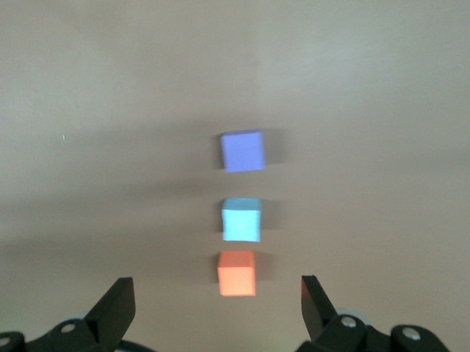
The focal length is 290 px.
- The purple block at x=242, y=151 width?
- around 64 millimeters
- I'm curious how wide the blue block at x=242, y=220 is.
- around 68 millimeters
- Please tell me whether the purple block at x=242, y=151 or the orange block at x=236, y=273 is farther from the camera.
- the orange block
